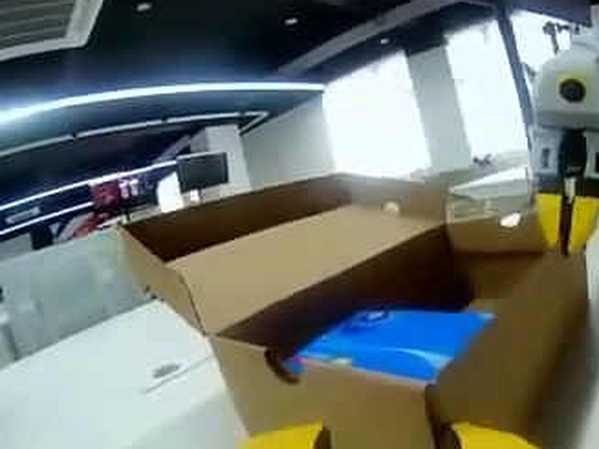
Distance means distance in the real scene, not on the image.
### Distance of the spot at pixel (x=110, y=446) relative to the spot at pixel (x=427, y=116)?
492.8 centimeters

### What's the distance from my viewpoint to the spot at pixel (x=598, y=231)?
50.1 centimeters

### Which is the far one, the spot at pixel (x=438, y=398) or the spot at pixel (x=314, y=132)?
the spot at pixel (x=314, y=132)

